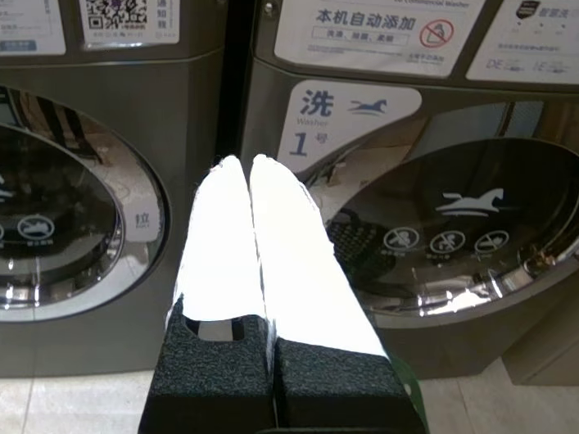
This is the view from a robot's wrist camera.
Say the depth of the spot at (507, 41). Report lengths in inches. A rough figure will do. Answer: 23 inches
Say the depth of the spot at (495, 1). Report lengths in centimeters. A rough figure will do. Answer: 55 centimeters
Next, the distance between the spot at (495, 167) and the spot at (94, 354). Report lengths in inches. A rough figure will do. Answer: 33 inches
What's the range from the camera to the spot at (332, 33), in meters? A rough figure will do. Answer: 0.56 meters
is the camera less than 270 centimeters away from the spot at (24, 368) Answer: yes
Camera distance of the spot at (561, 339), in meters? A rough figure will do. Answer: 1.29 meters
